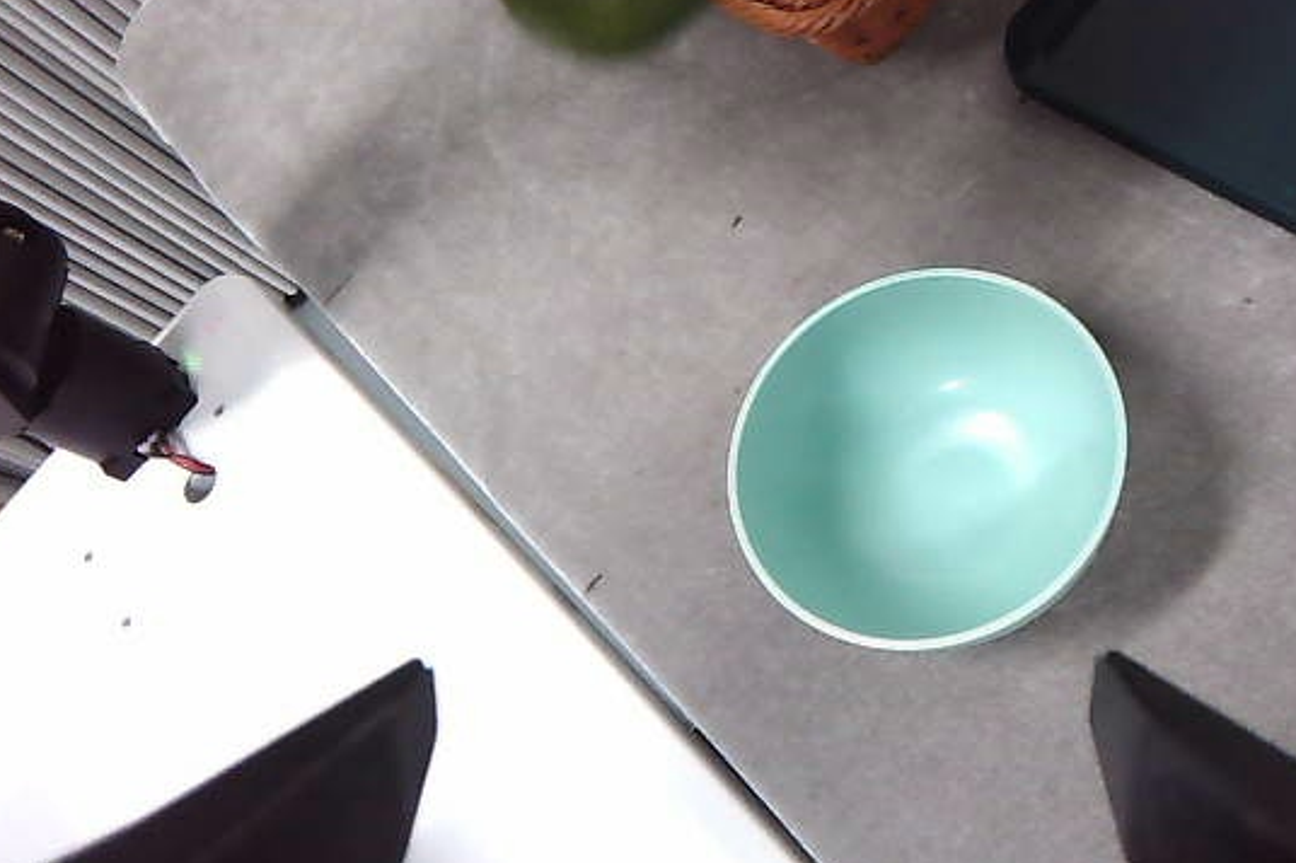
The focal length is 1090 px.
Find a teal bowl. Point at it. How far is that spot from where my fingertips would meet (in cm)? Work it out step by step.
Where the fingertips would meet: at (772, 691), depth: about 12.3 cm
Teal bowl: at (929, 446), depth: about 37.4 cm
Ahead = object depth - fingertip depth = 37.4 - 12.3 = 25.1 cm
Right of the fingertips: about 5.6 cm
Down from the fingertips: about -2.4 cm
Straight-line distance = sqrt(ahead^2 + right^2 + down^2) = sqrt(25.1^2 + 5.6^2 + (-2.4)^2) = 25.8 cm
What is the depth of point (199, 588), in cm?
48.7
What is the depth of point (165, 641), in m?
0.48
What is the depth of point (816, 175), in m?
0.44
